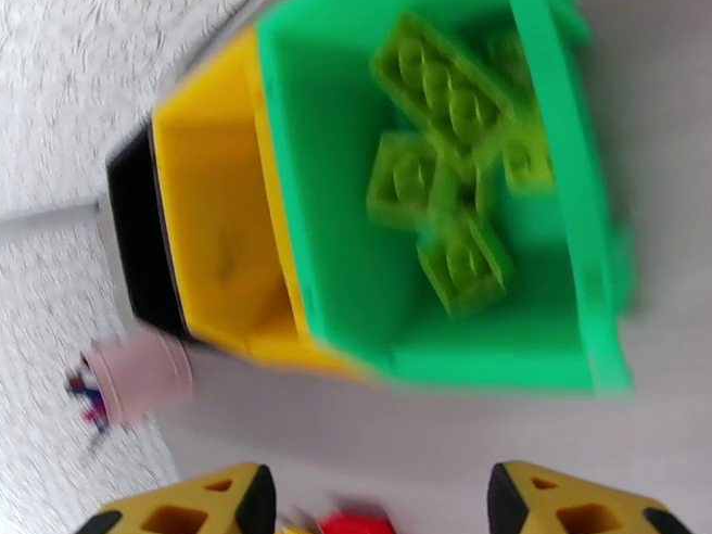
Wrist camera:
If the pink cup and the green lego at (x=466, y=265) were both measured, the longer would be the pink cup.
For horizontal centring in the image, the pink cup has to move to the right.
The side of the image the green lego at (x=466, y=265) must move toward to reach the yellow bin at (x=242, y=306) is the left.
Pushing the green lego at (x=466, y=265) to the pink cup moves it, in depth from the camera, farther
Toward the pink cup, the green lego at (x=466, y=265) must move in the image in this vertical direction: down.
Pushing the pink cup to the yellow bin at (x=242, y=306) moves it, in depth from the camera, closer
